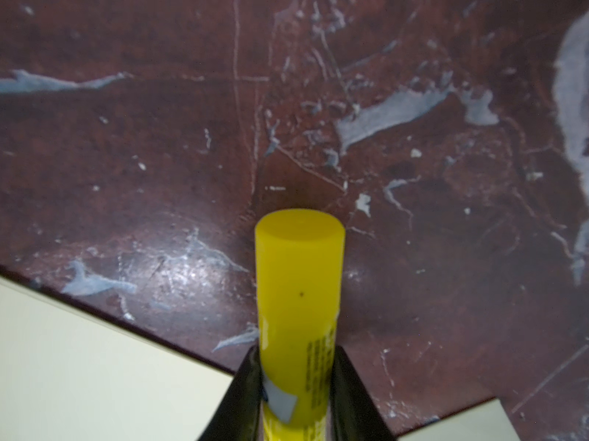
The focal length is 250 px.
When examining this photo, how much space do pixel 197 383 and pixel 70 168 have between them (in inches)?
3.54

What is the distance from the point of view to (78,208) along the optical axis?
0.080 m

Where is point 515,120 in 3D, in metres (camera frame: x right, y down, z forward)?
(0.069, -0.029, 0.076)

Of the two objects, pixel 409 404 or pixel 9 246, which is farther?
pixel 409 404

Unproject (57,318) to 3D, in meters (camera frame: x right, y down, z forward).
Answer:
(-0.088, 0.034, 0.093)

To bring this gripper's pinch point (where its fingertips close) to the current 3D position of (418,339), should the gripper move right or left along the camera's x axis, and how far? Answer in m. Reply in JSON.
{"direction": "right", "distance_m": 0.051}

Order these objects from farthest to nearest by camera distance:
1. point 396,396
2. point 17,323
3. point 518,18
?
1. point 396,396
2. point 17,323
3. point 518,18

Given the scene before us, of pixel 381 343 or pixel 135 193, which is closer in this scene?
pixel 135 193

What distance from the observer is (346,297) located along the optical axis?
9.6cm

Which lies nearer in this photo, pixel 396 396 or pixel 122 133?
pixel 122 133

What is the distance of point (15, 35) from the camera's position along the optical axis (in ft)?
0.211

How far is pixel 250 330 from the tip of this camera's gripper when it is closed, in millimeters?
20

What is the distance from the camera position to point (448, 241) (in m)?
0.090

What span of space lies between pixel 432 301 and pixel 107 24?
5.27 inches

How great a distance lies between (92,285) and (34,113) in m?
0.054

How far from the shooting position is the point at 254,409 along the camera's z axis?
0.257 ft

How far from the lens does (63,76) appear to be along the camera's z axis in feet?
0.222

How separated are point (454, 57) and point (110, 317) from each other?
141 millimetres

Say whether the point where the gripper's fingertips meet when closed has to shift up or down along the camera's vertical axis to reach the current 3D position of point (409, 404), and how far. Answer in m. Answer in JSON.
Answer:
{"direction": "down", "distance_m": 0.032}

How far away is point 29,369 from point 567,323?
0.222 m

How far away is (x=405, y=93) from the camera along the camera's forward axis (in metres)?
0.073

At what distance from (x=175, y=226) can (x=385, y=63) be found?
0.264 ft

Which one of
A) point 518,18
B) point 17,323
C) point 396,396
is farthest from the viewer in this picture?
point 396,396

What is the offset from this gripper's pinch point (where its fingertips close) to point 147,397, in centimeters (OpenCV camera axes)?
(-6.4, 2.2, 1.2)

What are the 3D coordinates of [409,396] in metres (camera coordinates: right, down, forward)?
(0.053, 0.076, 0.116)

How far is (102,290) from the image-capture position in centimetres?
9.1

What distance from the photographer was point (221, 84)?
7.0 centimetres
